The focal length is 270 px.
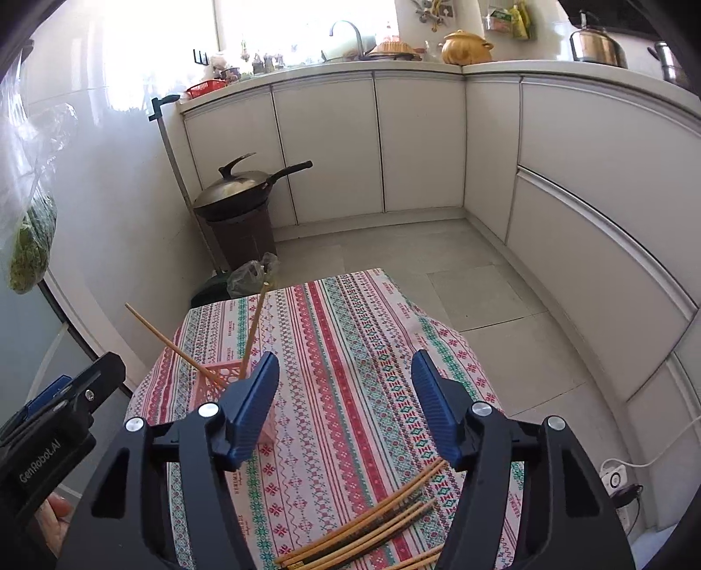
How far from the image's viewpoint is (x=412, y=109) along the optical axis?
900 millimetres

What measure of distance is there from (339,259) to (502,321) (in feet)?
2.201

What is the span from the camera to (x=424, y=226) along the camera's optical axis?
1246mm

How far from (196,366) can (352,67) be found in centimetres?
108.0

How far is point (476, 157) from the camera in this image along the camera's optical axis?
0.944 metres

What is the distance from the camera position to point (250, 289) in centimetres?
82.0

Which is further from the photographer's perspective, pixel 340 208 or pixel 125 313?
pixel 340 208

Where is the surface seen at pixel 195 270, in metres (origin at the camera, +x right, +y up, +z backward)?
(-0.591, 0.075, -0.944)

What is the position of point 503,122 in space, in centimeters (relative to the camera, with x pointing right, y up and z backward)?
(54.9, 58.7, -69.1)

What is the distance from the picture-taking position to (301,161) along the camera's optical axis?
1013mm

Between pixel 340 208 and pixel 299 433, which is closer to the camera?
pixel 299 433

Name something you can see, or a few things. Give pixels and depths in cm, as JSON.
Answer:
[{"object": "cloth", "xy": [351, 351], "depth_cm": 40.2}, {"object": "basket", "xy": [219, 382], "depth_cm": 29.5}]

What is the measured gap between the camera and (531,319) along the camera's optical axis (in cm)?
72.0

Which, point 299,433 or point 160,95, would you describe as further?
point 160,95

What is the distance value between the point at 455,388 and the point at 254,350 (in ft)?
1.284

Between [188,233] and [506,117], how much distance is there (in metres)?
1.241

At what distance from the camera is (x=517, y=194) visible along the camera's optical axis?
752 millimetres

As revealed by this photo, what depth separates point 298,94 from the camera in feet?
2.730
